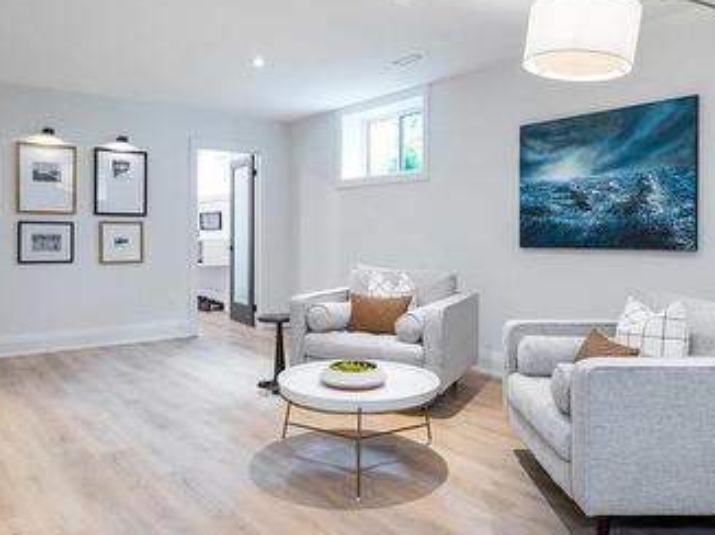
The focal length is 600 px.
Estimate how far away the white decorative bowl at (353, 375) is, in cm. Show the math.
Edge pixels: (321, 375), (386, 375)
Physical span: about 29.4 cm
Span in pixels = 386 - 321 = 65 px
Depth = focal length * physical span / span in pixels = 600 * 29.4 / 65 = 271.4 cm
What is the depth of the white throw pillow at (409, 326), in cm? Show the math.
Edge pixels: (414, 309), (414, 343)
Physical span: about 21.4 cm
Span in pixels = 343 - 309 = 34 px
Depth = focal length * physical span / span in pixels = 600 * 21.4 / 34 = 377.6 cm
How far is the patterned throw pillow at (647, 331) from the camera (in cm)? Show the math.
Edge pixels: (615, 327), (689, 327)
Physical span: about 32.7 cm
Span in pixels = 689 - 615 = 74 px
Depth = focal length * physical span / span in pixels = 600 * 32.7 / 74 = 265.1 cm
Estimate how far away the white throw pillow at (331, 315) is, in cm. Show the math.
Edge pixels: (306, 318), (350, 315)
Physical span: about 30.1 cm
Span in pixels = sqrt((350 - 306)^2 + (318 - 315)^2) = 44 px
Depth = focal length * physical span / span in pixels = 600 * 30.1 / 44 = 410.5 cm
